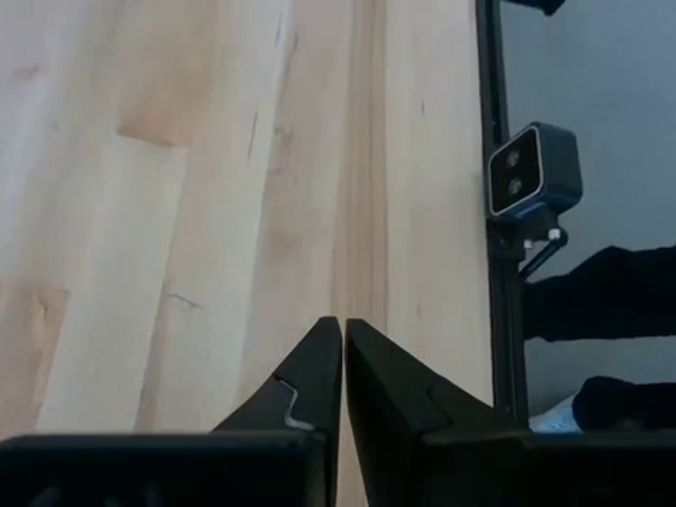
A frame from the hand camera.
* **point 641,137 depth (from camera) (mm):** 1272
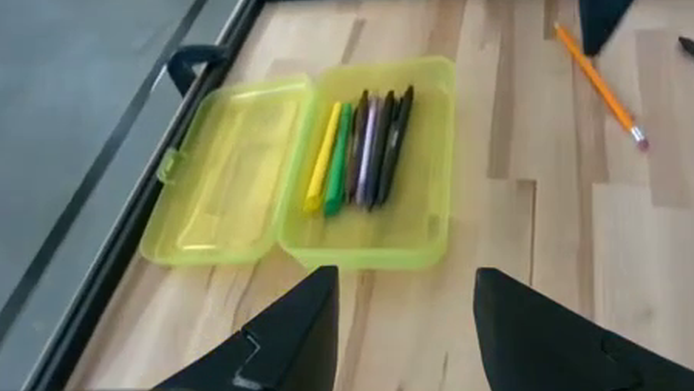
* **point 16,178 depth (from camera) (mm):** 1973
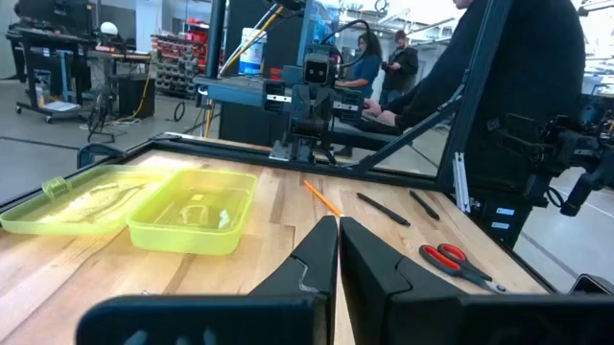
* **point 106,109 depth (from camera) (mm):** 2926
